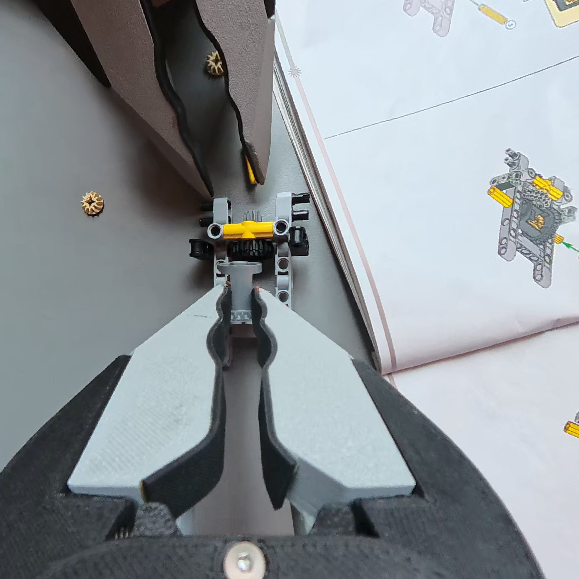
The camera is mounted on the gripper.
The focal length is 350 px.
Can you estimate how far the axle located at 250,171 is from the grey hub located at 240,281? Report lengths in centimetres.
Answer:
roughly 7.1 centimetres
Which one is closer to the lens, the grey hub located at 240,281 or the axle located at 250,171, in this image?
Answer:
The grey hub, by the look of it.
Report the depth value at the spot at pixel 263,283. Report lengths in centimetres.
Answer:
Estimated at 18.8 centimetres.
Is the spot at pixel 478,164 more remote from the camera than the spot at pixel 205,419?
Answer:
yes
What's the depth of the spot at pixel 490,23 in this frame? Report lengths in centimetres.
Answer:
Roughly 20.4 centimetres.
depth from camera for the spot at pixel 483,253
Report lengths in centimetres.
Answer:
Somewhere near 17.9 centimetres.
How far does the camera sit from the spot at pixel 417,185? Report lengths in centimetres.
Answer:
Maybe 18.7 centimetres.
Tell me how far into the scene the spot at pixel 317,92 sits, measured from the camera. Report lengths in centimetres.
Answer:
It's about 19.5 centimetres away.
